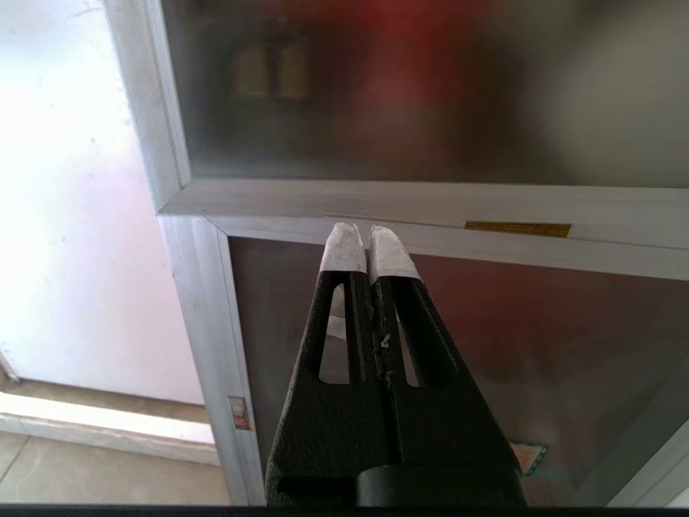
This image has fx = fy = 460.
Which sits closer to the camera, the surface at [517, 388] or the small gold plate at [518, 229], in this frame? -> small gold plate at [518, 229]
